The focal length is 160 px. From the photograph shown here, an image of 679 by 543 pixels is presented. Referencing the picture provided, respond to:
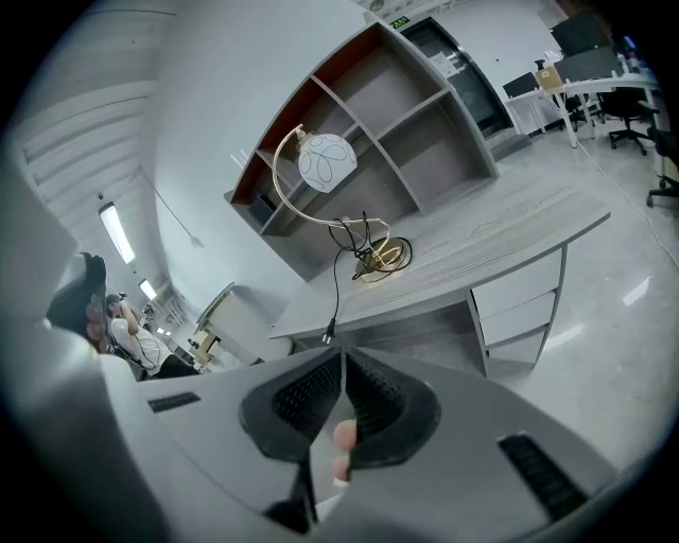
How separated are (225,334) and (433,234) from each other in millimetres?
1366

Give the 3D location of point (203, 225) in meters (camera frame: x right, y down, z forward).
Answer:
(-1.084, -0.345, 0.997)

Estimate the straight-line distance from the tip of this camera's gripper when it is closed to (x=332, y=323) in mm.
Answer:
252

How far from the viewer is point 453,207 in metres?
0.352

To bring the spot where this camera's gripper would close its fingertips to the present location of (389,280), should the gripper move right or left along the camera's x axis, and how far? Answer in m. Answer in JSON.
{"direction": "right", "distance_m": 0.109}

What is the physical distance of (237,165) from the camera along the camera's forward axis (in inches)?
25.28

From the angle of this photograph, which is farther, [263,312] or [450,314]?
[263,312]

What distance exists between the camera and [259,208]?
61.6 centimetres

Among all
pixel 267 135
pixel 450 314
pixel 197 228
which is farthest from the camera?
pixel 197 228

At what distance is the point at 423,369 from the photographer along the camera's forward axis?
2.54 inches

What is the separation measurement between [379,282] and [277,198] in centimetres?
60.3

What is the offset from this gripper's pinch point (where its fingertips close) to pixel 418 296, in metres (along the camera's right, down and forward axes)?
(0.131, -0.009, 0.136)

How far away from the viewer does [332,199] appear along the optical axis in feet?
2.006

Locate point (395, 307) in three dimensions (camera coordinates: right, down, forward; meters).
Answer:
(0.092, 0.065, 0.264)

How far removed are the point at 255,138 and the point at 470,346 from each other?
1.358m

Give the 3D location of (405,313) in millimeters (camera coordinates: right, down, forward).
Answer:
(118, 81, 277)

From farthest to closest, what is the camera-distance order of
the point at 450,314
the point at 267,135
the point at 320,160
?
the point at 450,314 → the point at 267,135 → the point at 320,160

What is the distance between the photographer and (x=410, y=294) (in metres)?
0.260

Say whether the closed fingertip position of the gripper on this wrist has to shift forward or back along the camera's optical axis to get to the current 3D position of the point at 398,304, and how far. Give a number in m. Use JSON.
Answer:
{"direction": "forward", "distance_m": 0.155}

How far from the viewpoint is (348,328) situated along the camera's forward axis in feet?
1.133

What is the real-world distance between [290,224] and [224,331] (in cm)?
93.3

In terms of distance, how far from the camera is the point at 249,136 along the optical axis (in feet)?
1.714

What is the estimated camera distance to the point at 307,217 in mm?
359

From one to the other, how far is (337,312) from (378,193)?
17.30 inches

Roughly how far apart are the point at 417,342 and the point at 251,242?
1.068 m

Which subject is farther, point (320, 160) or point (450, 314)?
point (450, 314)

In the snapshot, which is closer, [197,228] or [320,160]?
[320,160]
